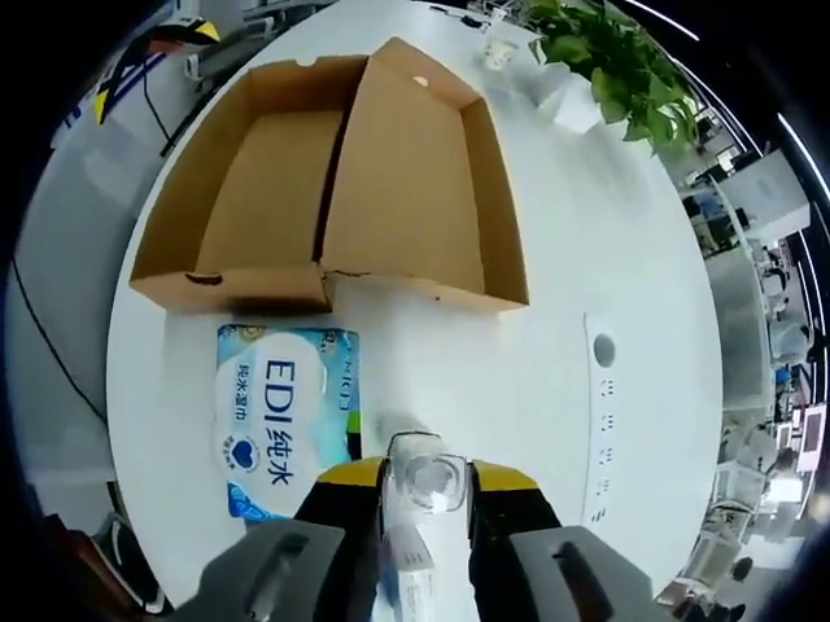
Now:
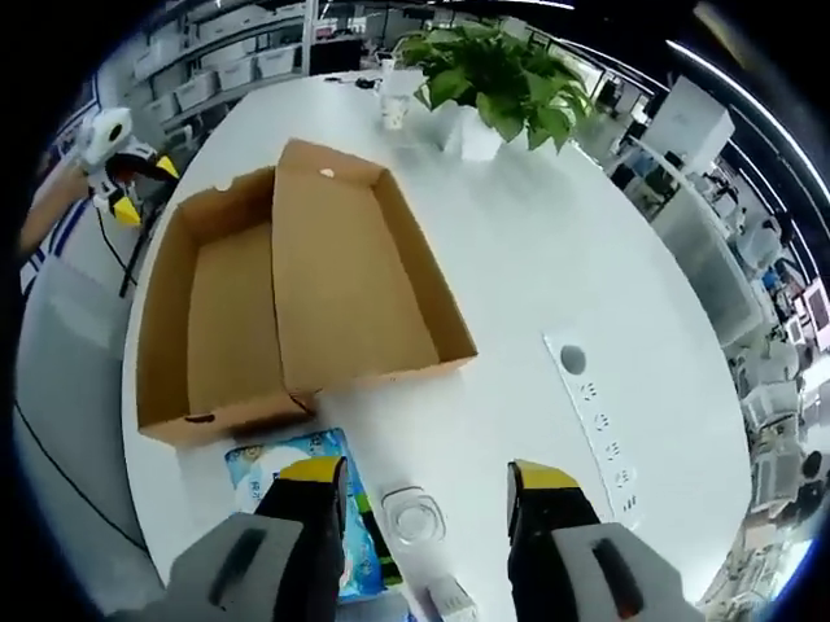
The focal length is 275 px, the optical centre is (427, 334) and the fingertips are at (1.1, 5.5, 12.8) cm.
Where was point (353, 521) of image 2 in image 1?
[338, 442]
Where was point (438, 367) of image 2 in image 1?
[491, 300]
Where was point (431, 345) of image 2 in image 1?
[482, 280]
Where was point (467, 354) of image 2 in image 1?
[518, 300]
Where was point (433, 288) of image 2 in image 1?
[501, 227]
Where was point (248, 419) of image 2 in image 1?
[259, 294]
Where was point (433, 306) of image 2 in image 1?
[496, 244]
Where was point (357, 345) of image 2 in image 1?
[411, 249]
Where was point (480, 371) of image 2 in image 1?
[519, 324]
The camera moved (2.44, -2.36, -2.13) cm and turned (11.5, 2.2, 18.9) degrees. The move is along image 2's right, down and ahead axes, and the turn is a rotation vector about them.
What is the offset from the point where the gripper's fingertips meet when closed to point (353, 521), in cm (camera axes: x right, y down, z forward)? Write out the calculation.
In image 1: (338, 442)
Lens distortion: too large to triangulate
Estimated depth ≈ 16.6 cm
Right of the camera ≈ -5.6 cm
Down from the camera ≈ 14.1 cm
Offset = (right, down, depth) - fingertips = (-5.6, 14.1, 16.6) - (1.1, 5.5, 12.8) = (-6.7, 8.6, 3.8) cm
Between the fingers? no
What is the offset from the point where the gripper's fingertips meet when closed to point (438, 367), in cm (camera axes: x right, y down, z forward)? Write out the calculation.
In image 1: (491, 300)
Lens distortion: small
Without the rotation = (491, 300) rotated by (-11.5, -2.2, -18.9) degrees = (474, 338)
Disparity in x = 474 - 438 = 36 px
Pixels from centre = 474 - 427 = 47 px
Depth = (focal length × move right - pixels from centre × move ahead) / disparity = (275 × 2.44 - 47 × (-2.13)) / 36 = (671 - (-100.11)) / 36 = 771.11 / 36 = 21.4 cm
Right of the camera = (x - centre x) × depth / focal length = (438 - 427) × 21.4 / 275 = 0.9 cm
Down from the camera = (y - centre y) × depth / focal length = (367 - 334) × 21.4 / 275 = 2.6 cm
Offset = (right, down, depth) - fingertips = (0.9, 2.6, 21.4) - (1.1, 5.5, 12.8) = (-0.2, -2.9, 8.6) cm
Between the fingers? no
